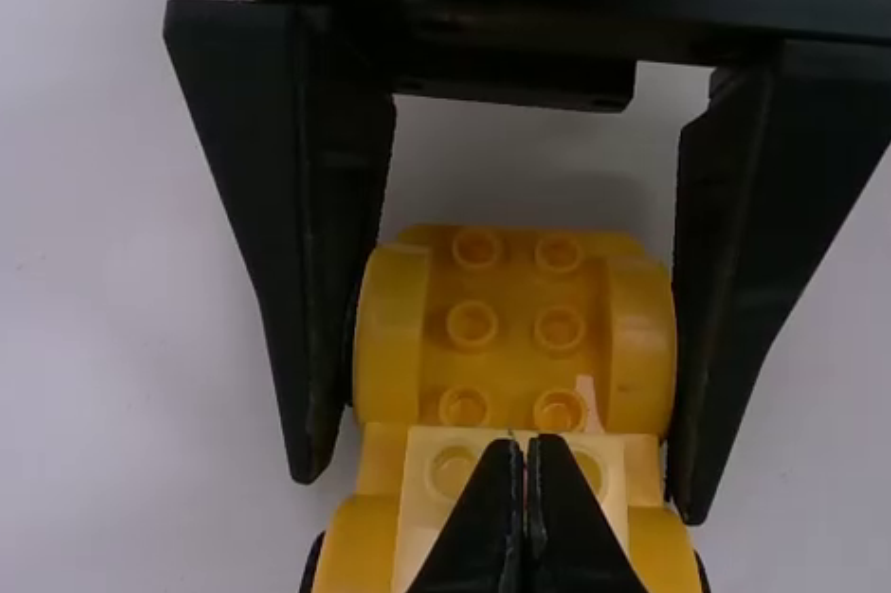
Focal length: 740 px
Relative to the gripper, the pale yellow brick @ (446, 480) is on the left.
